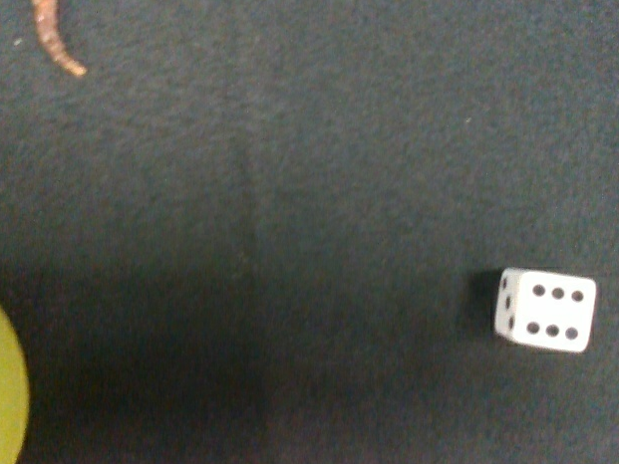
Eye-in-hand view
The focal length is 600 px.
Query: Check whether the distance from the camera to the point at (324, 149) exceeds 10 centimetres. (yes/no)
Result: yes
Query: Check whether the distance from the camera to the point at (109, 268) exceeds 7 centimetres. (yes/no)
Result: yes
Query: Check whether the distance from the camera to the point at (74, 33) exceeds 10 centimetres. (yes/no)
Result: yes
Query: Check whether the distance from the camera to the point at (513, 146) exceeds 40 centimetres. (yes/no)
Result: no
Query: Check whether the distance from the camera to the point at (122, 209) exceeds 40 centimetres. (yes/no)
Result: no
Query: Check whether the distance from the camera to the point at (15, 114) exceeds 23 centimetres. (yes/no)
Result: no
